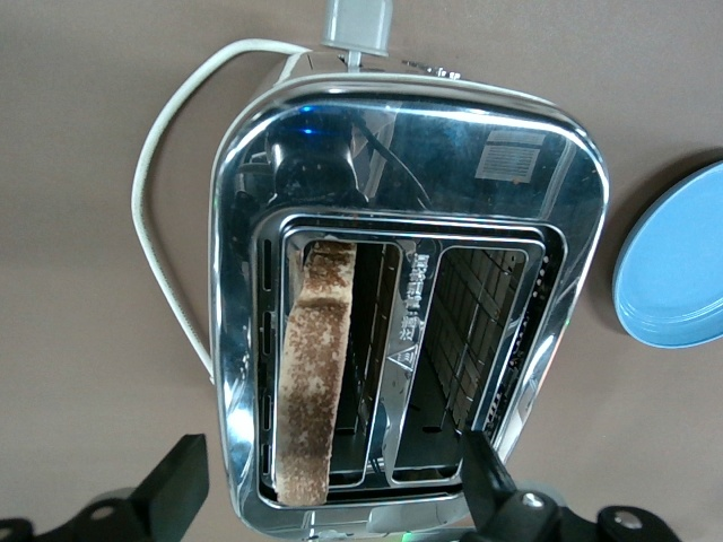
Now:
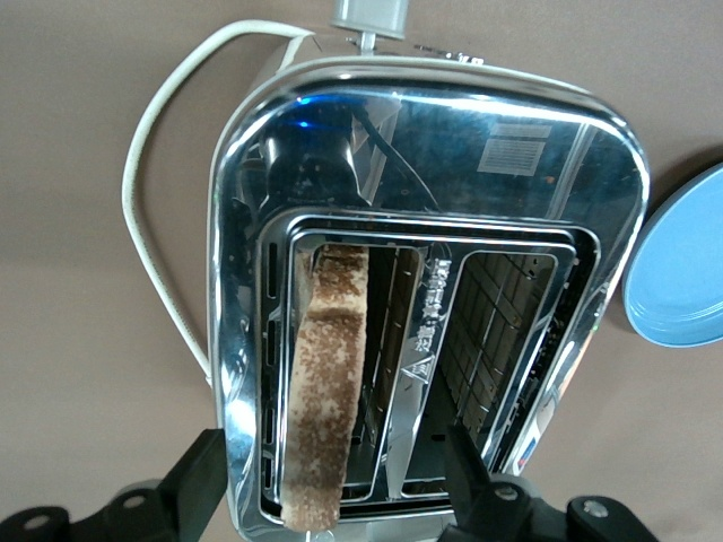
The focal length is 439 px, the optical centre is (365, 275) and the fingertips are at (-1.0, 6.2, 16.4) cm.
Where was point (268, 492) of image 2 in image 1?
[266, 478]
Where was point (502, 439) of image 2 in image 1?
[485, 430]
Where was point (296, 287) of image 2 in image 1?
[289, 281]
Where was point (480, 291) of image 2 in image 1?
[467, 290]
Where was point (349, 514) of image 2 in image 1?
[342, 500]
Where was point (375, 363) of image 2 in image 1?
[366, 356]
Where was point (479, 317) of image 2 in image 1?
[466, 314]
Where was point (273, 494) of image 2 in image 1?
[271, 479]
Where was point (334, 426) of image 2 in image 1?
[320, 401]
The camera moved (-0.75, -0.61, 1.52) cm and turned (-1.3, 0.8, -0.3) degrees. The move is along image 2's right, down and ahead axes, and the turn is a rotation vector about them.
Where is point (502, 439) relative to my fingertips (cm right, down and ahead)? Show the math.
Same point in image 1: (485, 430)
Lens distortion: small
Without the rotation = (485, 430) rotated by (1.3, -0.8, 0.3) degrees = (477, 419)
Disparity in x = 477 - 502 = -25 px
Pixels from centre = 477 - 365 = 112 px
Depth = (focal length * move right - pixels from centre * move ahead) / disparity = (439 * (-0.75) - 112 * 1.52) / (-25) = (-329.25 - 170.24) / (-25) = -499.49 / (-25) = 20.0 cm
Right of the camera = (x - centre x) * depth / focal length = (502 - 365) * 20.0 / 439 = 6.2 cm
Down from the camera = (y - centre y) * depth / focal length = (439 - 275) * 20.0 / 439 = 7.5 cm
Offset = (right, down, depth) - fingertips = (6.2, 7.5, 20.0) - (-1.0, 6.2, 16.4) = (7.2, 1.3, 3.6) cm
Between the fingers? no
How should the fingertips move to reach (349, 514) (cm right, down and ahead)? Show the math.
Same point in image 1: (342, 500)
Lens distortion: small
Without the rotation = (342, 500) rotated by (1.3, -0.8, 0.3) degrees = (335, 488)
Disparity in y = 488 - 514 = -26 px
Pixels from centre = 488 - 275 = 213 px
Depth = (focal length * move down - pixels from centre * move ahead) / disparity = (439 * (-0.61) - 213 * 1.52) / (-26) = (-267.79 - 323.76) / (-26) = -591.55 / (-26) = 22.8 cm
Right of the camera = (x - centre x) * depth / focal length = (349 - 365) * 22.8 / 439 = -0.8 cm
Down from the camera = (y - centre y) * depth / focal length = (514 - 275) * 22.8 / 439 = 12.4 cm
Offset = (right, down, depth) - fingertips = (-0.8, 12.4, 22.8) - (-1.0, 6.2, 16.4) = (0.2, 6.2, 6.4) cm
Between the fingers? no
